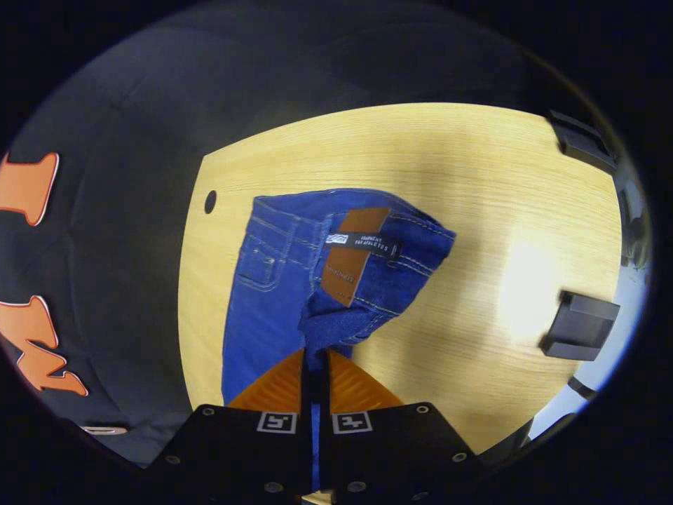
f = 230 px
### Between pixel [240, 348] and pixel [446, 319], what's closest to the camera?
pixel [446, 319]

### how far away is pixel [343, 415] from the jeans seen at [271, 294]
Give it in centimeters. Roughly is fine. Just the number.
23

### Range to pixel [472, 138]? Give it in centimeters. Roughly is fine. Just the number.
16

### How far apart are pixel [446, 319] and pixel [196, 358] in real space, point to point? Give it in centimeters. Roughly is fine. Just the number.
57

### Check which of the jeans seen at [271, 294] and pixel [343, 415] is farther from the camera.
jeans seen at [271, 294]

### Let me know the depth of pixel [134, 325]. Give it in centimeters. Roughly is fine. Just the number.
36

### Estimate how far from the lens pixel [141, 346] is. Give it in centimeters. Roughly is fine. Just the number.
38

